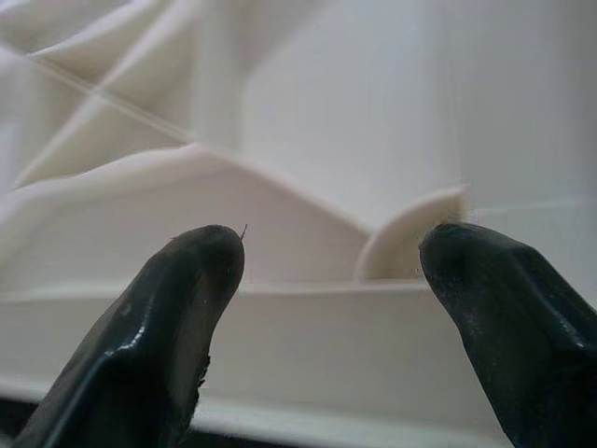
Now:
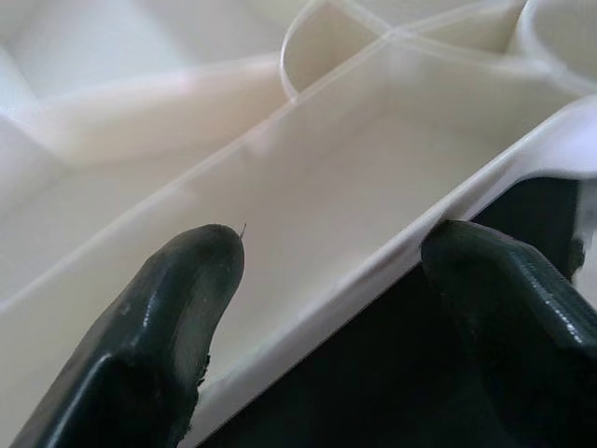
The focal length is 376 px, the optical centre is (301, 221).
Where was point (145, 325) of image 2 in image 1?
on the gripper
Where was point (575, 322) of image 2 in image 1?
on the gripper
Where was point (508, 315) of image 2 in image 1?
on the gripper
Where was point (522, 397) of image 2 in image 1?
on the gripper
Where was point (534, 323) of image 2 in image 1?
on the gripper
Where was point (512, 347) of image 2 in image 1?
on the gripper
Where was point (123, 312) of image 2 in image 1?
on the gripper
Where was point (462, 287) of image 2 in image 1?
on the gripper
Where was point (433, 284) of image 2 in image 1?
on the gripper
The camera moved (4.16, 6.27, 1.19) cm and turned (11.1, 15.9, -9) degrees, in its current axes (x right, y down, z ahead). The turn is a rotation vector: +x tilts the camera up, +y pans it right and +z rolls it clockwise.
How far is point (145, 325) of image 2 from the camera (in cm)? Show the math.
In image 1: it moves with the camera, so can't triangulate
Depth by eye: about 5.8 cm
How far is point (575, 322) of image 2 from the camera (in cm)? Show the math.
In image 1: it moves with the camera, so can't triangulate
Depth by eye: about 5.7 cm
